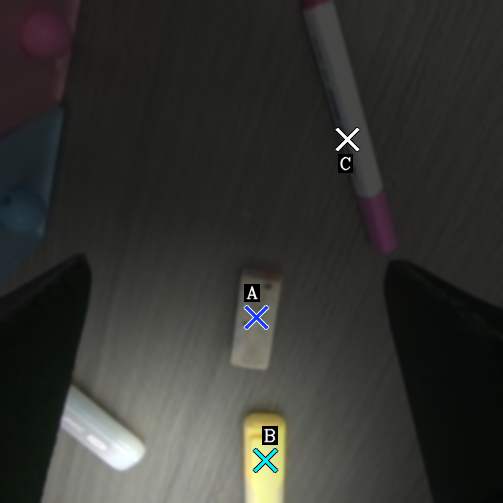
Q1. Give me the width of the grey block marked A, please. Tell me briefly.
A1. roughly 2 centimeters

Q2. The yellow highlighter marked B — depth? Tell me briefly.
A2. 29 centimeters from the camera.

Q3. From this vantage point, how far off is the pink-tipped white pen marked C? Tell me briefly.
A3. It's roughly 23 centimeters from the lens.

